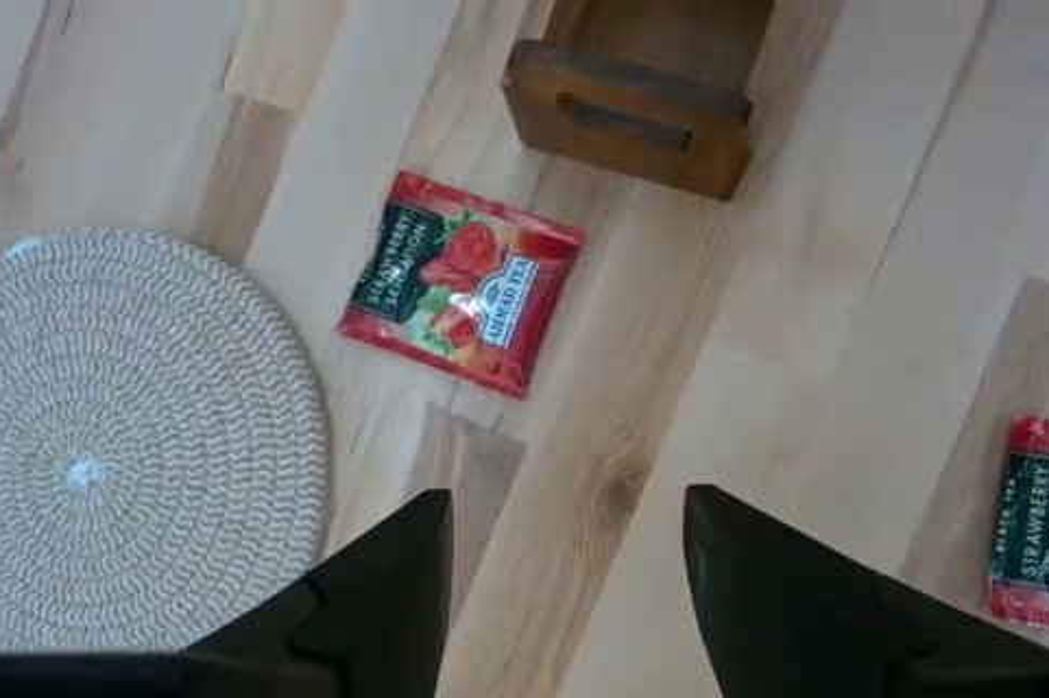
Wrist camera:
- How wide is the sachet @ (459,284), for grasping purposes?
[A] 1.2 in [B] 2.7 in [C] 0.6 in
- B
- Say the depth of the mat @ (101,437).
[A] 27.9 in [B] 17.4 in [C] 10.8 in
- C
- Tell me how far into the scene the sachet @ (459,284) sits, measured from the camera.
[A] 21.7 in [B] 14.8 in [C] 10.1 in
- C
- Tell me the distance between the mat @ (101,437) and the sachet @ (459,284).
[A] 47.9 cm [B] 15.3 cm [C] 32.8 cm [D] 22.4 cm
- B
